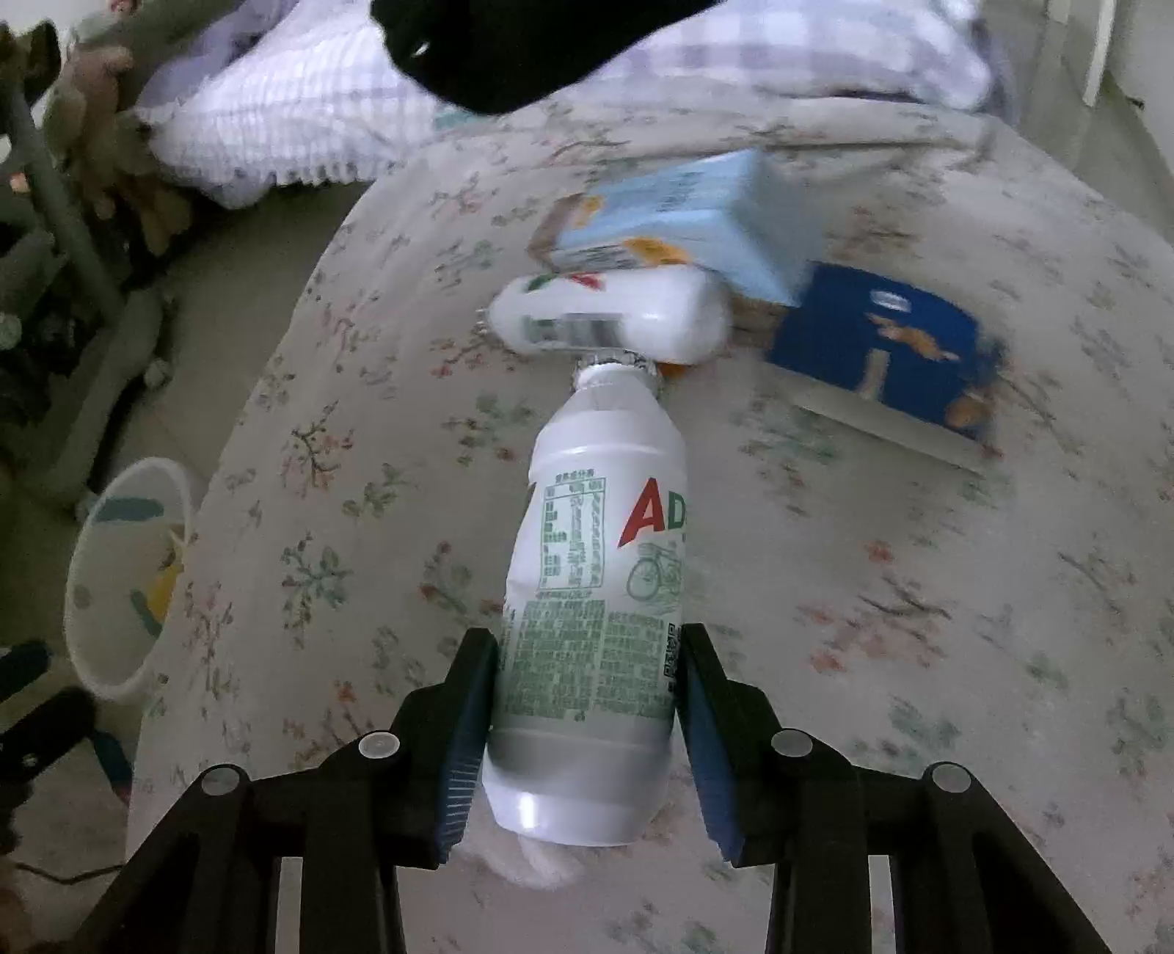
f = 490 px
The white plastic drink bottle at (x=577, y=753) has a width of 0.040 m.
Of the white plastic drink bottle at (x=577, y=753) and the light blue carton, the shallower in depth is the white plastic drink bottle.
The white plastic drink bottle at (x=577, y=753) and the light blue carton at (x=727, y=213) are 0.143 m apart.
